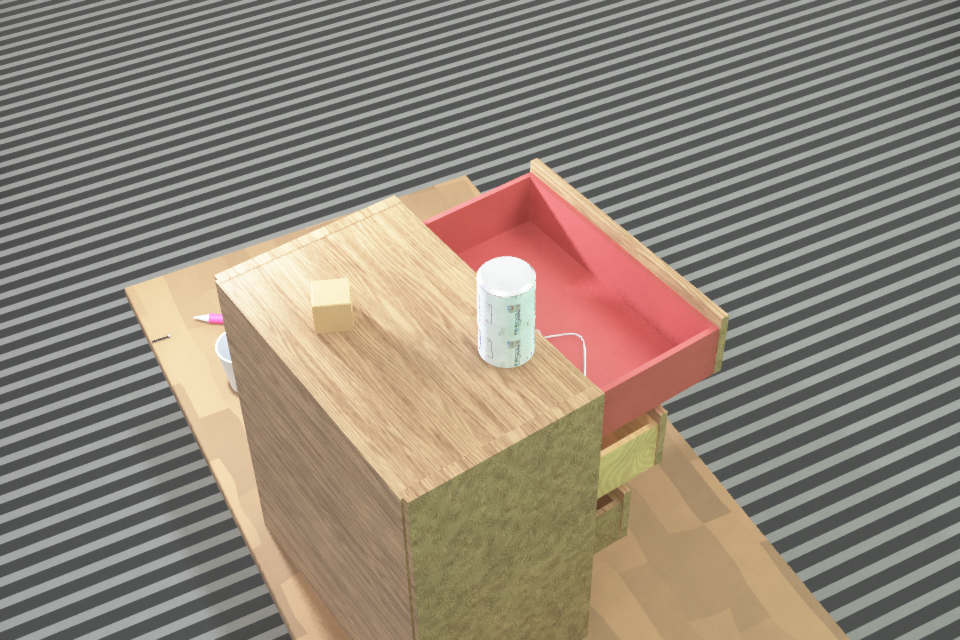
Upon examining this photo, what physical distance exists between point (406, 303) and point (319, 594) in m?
0.51

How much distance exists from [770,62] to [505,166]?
0.95 meters

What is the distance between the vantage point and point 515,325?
1.53m

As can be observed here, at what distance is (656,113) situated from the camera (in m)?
3.96

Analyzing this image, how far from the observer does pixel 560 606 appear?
5.897ft

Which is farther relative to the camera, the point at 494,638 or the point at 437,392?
the point at 494,638

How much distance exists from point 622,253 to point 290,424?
48.1cm

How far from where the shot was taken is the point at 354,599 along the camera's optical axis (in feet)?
5.87

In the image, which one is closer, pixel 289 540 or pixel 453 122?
pixel 289 540

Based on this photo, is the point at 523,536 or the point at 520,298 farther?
the point at 523,536

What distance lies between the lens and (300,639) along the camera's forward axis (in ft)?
6.25

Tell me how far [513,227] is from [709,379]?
1.38m

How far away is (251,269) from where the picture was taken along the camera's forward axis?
1714 mm

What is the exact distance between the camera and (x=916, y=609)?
8.988ft

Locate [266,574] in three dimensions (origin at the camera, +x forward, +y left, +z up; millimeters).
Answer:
(1983, 310, -369)

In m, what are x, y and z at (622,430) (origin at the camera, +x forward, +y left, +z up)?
(1.800, -0.188, -0.146)

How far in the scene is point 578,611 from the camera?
1.84m
